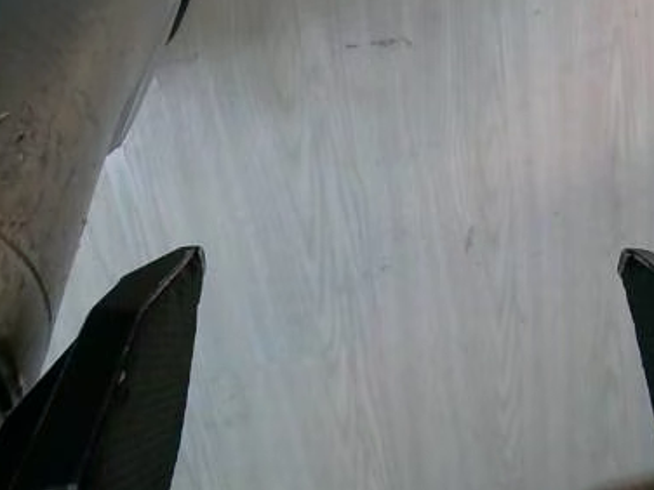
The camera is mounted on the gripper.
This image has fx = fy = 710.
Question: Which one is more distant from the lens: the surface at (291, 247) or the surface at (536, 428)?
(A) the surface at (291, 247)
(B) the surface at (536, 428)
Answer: B

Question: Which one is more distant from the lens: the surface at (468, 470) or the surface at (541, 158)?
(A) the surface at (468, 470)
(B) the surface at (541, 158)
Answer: A

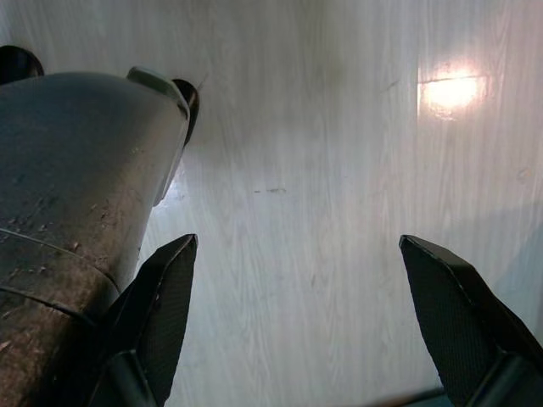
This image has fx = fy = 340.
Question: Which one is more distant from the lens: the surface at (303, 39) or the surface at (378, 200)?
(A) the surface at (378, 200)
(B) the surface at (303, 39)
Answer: A

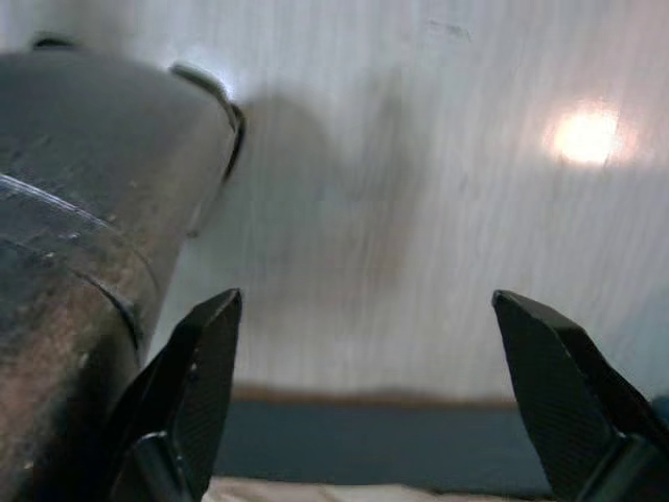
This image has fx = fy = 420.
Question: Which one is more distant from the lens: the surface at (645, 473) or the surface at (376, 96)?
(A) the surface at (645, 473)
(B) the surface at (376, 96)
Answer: B

